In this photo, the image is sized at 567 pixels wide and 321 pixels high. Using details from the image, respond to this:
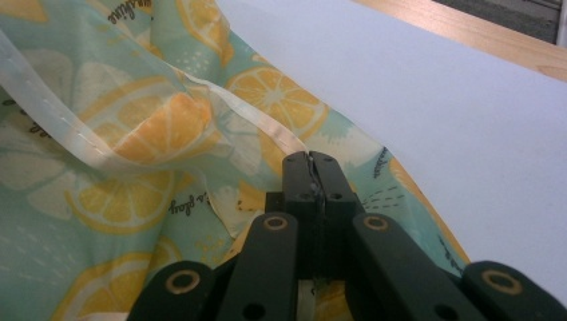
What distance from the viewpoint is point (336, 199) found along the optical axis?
0.256ft

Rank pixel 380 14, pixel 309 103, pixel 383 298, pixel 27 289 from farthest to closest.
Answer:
pixel 380 14 → pixel 309 103 → pixel 27 289 → pixel 383 298

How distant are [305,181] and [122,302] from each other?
0.209 ft

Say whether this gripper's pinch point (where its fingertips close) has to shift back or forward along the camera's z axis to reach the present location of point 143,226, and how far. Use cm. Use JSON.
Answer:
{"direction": "back", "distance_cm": 2.2}

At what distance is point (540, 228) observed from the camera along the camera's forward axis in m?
0.145

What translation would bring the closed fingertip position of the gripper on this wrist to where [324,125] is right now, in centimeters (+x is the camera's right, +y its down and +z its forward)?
(1.0, -2.3, 2.1)

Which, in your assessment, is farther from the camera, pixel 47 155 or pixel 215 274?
pixel 47 155

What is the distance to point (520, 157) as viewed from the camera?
161mm

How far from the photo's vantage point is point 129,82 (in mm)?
103

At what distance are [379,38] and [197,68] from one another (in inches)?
4.96

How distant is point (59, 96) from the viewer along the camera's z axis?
0.095 metres

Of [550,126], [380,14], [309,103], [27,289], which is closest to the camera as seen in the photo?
[27,289]

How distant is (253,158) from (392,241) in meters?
0.060

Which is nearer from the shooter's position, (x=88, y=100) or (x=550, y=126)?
(x=88, y=100)

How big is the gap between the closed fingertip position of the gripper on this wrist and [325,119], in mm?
36

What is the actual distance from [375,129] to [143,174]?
120 mm

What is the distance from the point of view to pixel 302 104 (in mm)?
141

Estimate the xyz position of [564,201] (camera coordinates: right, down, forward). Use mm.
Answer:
(148, 22, 152)

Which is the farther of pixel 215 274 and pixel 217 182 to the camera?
pixel 217 182

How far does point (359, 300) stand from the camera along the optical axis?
6.9 cm

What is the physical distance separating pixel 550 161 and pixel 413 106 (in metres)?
0.080

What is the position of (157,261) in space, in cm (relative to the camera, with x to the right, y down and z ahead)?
(-4.0, 3.3, 9.3)

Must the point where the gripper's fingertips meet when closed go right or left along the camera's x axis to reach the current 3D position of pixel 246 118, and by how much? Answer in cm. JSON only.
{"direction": "left", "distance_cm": 2.3}

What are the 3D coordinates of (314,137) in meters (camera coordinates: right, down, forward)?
(0.014, -0.010, 0.130)

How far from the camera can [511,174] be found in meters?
0.156

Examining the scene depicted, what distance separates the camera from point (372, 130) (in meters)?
0.162

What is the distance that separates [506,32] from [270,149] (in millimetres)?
237
